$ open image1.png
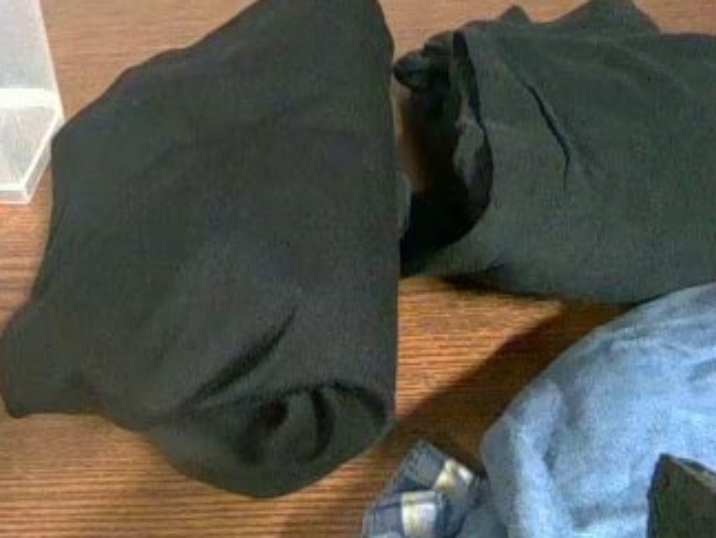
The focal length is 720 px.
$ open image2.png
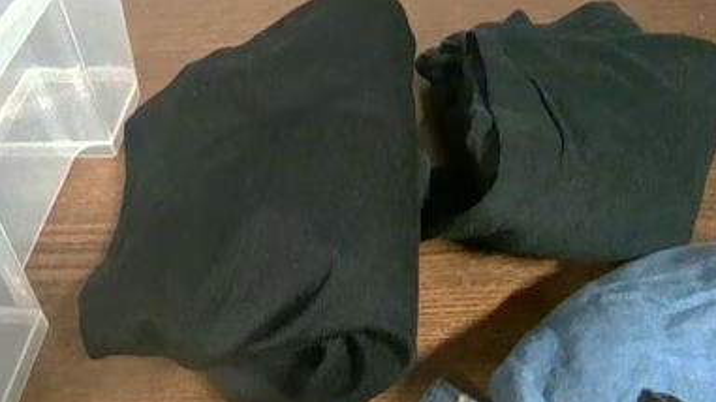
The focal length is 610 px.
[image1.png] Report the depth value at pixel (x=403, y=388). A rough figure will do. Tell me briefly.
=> Close to 250 mm.
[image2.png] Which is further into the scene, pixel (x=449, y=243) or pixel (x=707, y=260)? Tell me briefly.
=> Pixel (x=449, y=243) is further away.
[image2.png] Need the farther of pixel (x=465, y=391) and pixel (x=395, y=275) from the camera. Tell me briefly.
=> Probably pixel (x=465, y=391).
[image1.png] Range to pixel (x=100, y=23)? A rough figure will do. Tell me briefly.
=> Roughly 390 mm.
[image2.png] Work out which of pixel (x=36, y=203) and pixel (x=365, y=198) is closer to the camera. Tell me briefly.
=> Pixel (x=365, y=198), it seems.
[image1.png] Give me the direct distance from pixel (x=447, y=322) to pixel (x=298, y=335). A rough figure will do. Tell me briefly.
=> Straight line: 95 mm.
